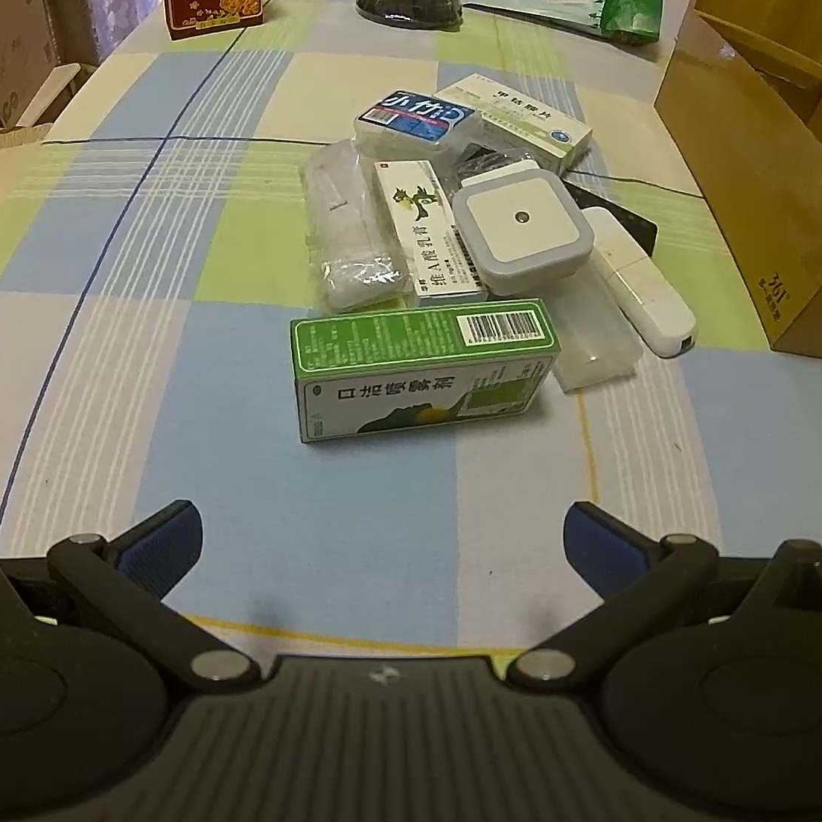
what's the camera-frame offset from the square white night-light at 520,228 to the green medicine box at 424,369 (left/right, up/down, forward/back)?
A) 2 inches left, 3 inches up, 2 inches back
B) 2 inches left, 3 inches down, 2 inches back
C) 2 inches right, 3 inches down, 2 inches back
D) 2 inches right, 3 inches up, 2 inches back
B
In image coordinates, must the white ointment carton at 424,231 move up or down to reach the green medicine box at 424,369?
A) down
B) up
A
